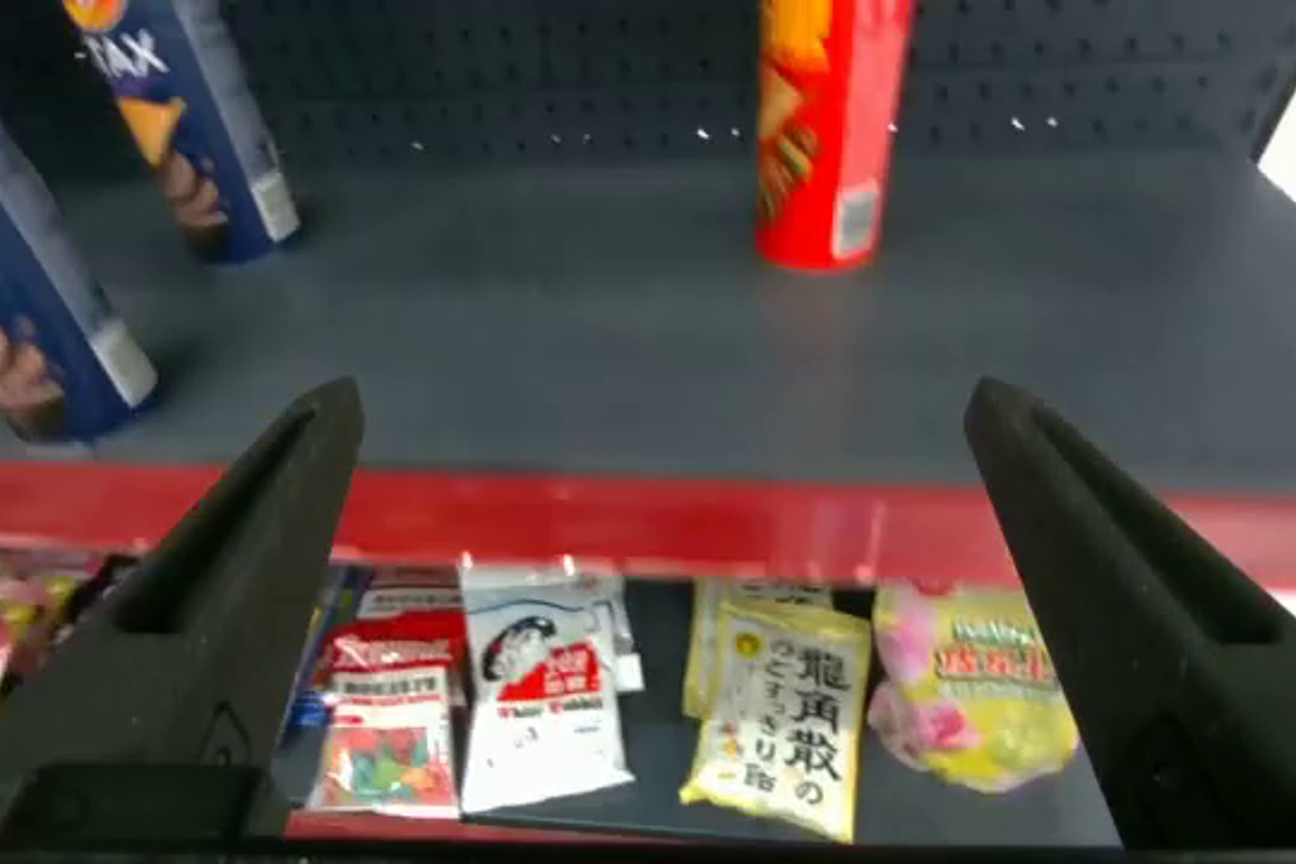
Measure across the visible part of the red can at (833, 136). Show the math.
Actual span: about 6.2 cm
Edge pixels: (760, 135), (892, 137)
Span in pixels = sqrt((892 - 760)^2 + (137 - 135)^2) = 132 px
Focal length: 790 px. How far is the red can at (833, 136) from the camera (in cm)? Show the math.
Depth = focal length * actual span / span in pixels = 790 * 6.2 / 132 = 37.1 cm
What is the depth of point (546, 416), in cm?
34.8
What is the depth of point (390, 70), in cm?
51.8
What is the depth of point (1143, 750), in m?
0.083
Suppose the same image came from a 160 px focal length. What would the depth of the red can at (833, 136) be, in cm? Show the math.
Depth = focal length * actual span / span in pixels = 160 * 6.2 / 132 = 7.5 cm
